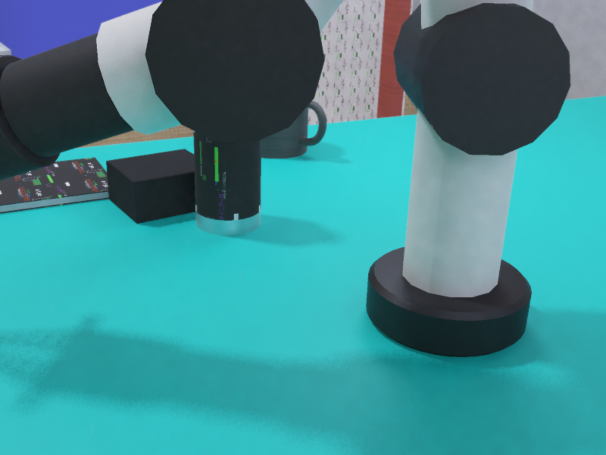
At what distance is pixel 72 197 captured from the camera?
0.74 metres

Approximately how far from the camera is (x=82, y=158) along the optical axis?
84.3 centimetres

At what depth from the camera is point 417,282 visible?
0.52 meters

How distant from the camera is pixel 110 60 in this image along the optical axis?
1.299 feet

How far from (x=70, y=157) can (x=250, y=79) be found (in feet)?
1.84

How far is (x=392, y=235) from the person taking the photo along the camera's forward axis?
27.09 inches

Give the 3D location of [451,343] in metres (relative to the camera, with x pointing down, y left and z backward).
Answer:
(0.078, -0.100, -0.490)

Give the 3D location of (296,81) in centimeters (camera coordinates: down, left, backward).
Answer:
(-7.5, 0.3, -37.5)

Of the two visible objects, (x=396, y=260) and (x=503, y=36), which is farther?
(x=396, y=260)

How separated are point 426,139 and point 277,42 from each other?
149 millimetres

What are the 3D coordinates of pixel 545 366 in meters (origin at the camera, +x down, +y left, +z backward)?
(0.094, -0.163, -0.491)

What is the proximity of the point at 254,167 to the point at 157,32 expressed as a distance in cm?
30.7

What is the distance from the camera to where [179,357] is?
0.49 m

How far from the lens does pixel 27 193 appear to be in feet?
2.41

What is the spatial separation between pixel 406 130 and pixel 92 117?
0.68 m

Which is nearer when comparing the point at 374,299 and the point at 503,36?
the point at 503,36

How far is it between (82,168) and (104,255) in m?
0.21

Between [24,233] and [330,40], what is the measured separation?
2.15m

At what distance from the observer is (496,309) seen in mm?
490

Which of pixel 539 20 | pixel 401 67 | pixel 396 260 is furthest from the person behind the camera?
pixel 396 260

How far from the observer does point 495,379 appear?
0.48 metres

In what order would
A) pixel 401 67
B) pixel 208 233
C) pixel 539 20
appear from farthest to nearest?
1. pixel 208 233
2. pixel 401 67
3. pixel 539 20

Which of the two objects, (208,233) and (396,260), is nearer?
(396,260)
